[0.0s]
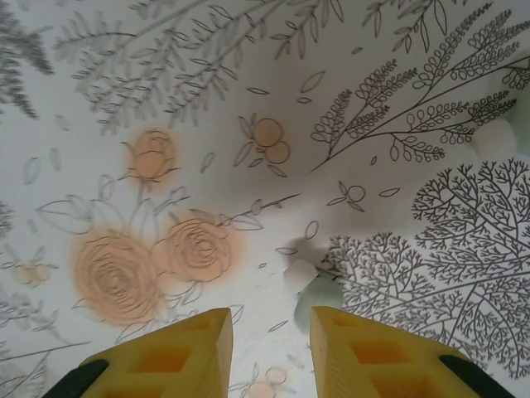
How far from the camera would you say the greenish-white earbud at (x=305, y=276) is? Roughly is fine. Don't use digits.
Twelve centimetres.
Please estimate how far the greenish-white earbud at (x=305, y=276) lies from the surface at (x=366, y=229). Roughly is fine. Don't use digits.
Three centimetres.
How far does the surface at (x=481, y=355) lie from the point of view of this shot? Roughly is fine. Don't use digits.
Eleven centimetres.
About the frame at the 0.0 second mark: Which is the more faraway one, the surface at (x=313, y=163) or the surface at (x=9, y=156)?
The surface at (x=9, y=156).
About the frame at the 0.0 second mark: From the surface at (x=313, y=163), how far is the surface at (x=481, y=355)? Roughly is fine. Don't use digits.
Nine centimetres.
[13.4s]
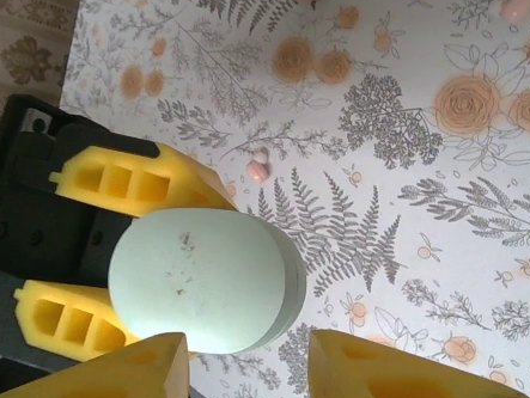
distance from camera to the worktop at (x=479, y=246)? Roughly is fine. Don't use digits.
Thirty-one centimetres.
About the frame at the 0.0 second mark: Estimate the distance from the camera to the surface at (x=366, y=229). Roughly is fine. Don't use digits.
Eleven centimetres.
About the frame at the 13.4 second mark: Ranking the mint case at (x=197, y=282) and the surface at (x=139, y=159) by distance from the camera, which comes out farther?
The surface at (x=139, y=159).
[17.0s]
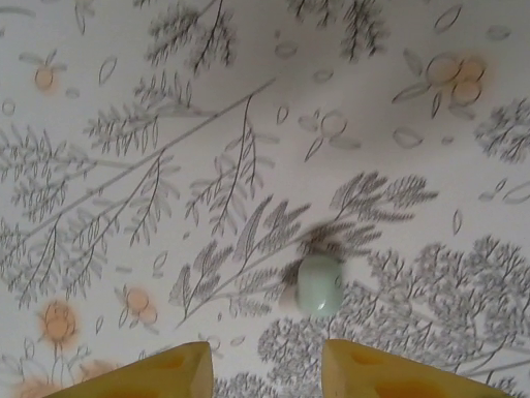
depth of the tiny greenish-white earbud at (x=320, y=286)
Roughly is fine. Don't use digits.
Thirteen centimetres.
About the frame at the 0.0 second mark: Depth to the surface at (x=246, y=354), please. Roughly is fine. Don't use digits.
Thirteen centimetres.
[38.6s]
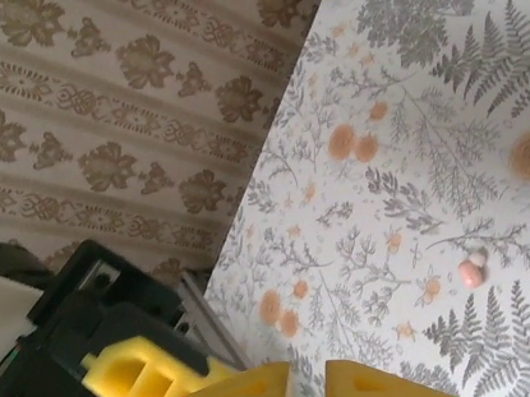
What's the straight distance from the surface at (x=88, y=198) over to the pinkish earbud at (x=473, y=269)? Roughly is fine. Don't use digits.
Forty-eight centimetres.
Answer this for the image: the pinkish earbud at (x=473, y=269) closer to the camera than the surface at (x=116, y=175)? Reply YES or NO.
YES.
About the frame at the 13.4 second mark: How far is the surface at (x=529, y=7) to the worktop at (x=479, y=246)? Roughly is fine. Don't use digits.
Fifteen centimetres.
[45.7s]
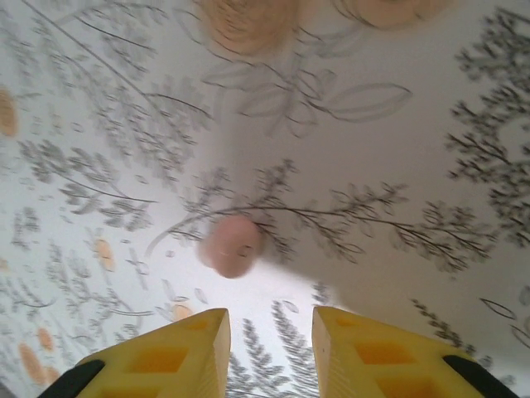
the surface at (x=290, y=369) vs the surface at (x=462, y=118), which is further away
The surface at (x=290, y=369).
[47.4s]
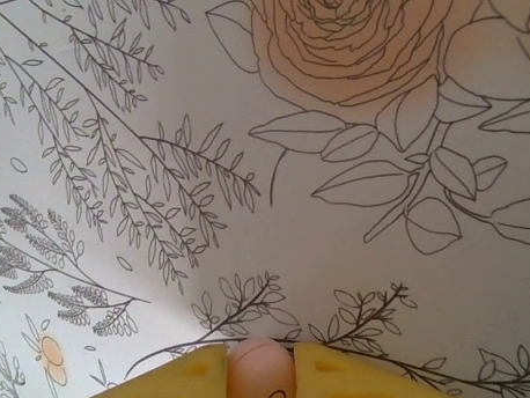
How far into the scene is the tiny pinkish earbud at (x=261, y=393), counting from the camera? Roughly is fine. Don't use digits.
Nine centimetres.
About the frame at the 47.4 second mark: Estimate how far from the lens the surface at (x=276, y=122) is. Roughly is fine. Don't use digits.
Nine centimetres.
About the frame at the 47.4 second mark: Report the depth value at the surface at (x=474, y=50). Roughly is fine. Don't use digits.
Seven centimetres.
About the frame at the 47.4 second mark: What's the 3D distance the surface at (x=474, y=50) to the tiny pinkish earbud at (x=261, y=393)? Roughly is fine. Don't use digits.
Seven centimetres.
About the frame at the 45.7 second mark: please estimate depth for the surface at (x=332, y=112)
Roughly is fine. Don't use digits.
Nine centimetres.
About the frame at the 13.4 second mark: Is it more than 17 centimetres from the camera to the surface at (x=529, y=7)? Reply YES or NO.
YES.
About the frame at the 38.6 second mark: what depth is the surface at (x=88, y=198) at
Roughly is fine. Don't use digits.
Sixty-six centimetres.
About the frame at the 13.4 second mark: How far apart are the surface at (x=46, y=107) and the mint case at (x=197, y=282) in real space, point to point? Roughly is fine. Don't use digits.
Eleven centimetres.
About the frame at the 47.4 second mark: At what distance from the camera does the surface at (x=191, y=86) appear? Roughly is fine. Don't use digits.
Nine centimetres.
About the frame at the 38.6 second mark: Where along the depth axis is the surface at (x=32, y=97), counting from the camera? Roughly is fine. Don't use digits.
Fifty-nine centimetres.
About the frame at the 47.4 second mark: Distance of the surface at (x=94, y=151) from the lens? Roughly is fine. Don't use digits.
Eleven centimetres.
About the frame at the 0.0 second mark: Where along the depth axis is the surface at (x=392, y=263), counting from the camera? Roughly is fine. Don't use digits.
Eleven centimetres.
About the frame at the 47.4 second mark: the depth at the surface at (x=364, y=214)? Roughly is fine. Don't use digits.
Eight centimetres.
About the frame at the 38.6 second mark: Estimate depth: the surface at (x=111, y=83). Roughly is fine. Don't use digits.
Sixty-two centimetres.
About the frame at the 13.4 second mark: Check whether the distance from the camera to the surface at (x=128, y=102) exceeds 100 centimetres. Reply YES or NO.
NO.
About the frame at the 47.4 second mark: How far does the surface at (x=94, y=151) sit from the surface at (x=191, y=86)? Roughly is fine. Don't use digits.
Four centimetres.
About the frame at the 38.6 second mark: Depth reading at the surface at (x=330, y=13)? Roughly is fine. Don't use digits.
Sixty centimetres.
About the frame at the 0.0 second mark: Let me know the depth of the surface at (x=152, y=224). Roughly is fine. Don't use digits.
Thirteen centimetres.
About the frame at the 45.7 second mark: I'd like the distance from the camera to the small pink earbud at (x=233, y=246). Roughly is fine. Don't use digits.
Eleven centimetres.
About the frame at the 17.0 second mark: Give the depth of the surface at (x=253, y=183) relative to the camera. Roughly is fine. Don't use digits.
Fifteen centimetres.
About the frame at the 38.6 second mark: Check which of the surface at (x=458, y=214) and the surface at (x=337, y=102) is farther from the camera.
The surface at (x=337, y=102).
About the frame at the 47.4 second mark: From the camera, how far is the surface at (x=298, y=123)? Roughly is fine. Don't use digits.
Eight centimetres.
